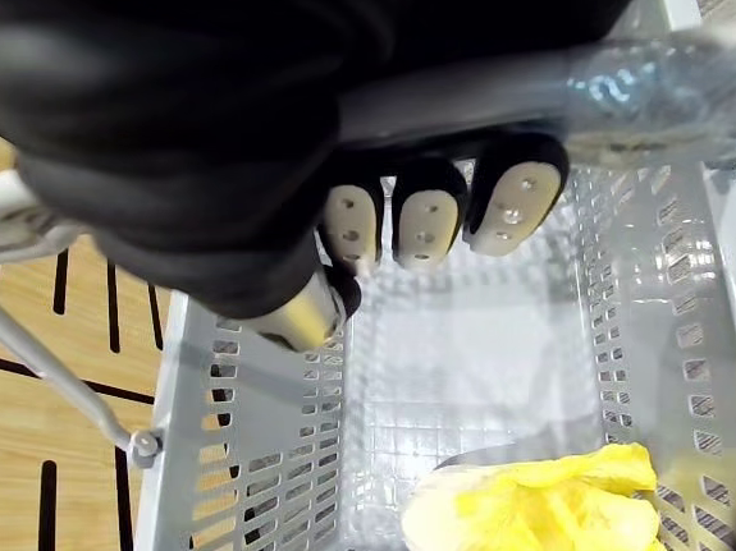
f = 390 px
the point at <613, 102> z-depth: 7 centimeters.
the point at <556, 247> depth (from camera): 34 centimeters.
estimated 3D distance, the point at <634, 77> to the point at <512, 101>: 2 centimeters.
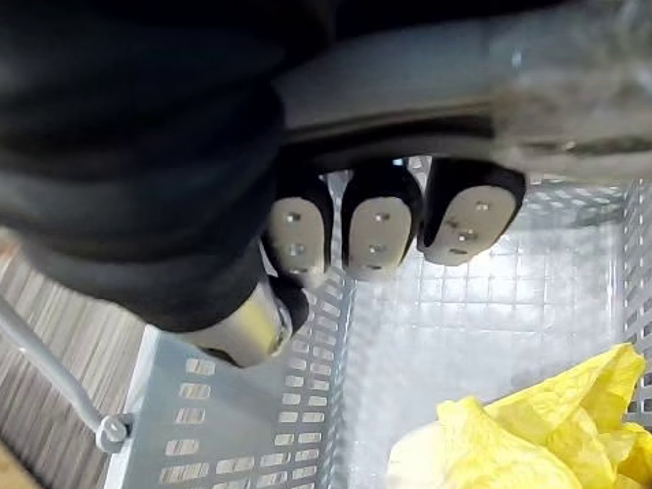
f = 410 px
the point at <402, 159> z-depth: 8 centimeters.
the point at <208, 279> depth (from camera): 7 centimeters.
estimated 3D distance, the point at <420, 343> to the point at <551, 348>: 9 centimeters.
